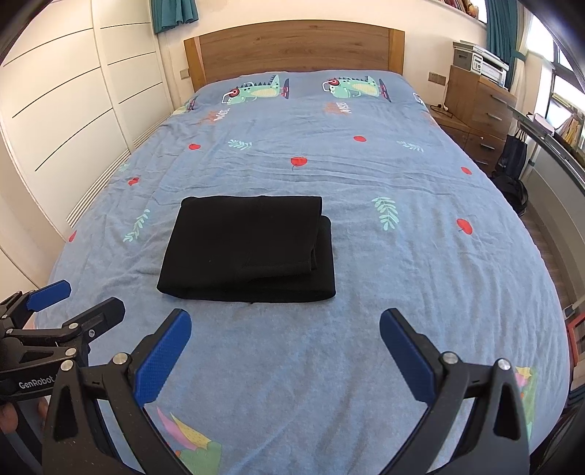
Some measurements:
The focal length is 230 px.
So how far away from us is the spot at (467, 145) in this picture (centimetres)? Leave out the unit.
116.9
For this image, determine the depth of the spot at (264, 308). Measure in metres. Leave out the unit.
0.315
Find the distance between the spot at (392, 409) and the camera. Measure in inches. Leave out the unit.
8.2
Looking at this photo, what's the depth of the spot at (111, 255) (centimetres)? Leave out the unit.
40.5
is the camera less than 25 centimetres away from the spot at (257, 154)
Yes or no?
No.
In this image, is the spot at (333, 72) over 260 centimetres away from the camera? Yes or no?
No.
